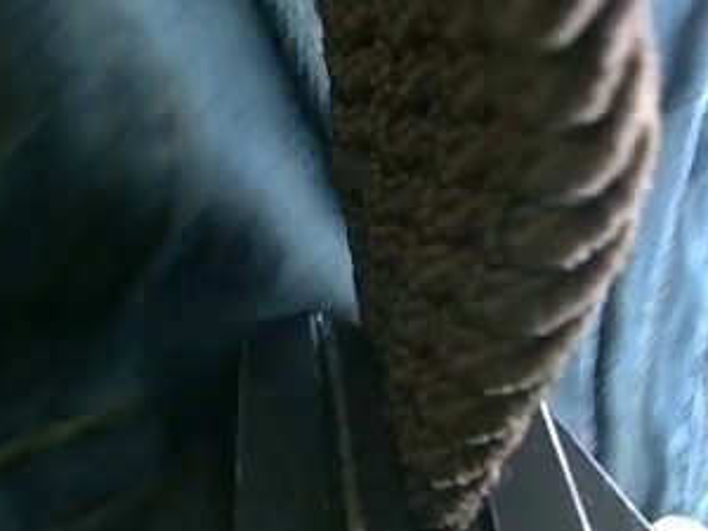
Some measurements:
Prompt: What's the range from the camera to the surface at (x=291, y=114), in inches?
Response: 3.9 inches

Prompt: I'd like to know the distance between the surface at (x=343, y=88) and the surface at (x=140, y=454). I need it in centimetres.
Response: 3.7 centimetres

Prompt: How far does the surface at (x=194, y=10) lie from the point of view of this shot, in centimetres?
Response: 8.8 centimetres

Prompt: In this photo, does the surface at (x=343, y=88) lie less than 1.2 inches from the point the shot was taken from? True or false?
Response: false

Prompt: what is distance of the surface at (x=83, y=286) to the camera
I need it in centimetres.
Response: 7.7 centimetres

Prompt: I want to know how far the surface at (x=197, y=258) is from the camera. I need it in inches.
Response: 3.4 inches

